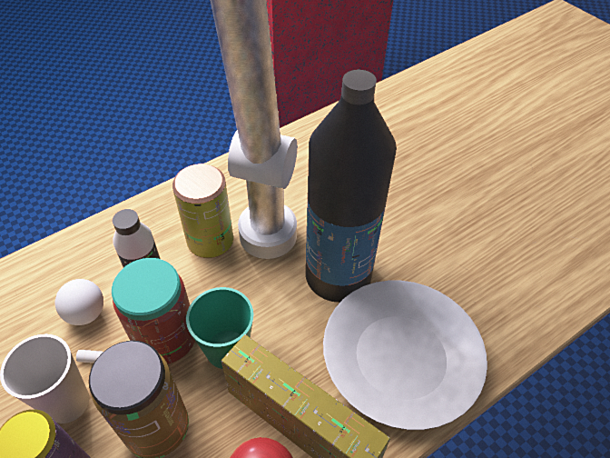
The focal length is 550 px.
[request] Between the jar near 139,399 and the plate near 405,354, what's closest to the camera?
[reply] jar
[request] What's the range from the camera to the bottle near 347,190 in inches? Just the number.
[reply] 21.5
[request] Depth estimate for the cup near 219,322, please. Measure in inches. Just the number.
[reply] 26.2
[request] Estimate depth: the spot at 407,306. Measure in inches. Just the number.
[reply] 27.5
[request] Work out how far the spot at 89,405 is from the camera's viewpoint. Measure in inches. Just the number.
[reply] 24.5
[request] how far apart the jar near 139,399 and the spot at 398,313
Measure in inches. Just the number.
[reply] 13.5
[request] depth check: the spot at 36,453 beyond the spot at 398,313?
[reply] nope
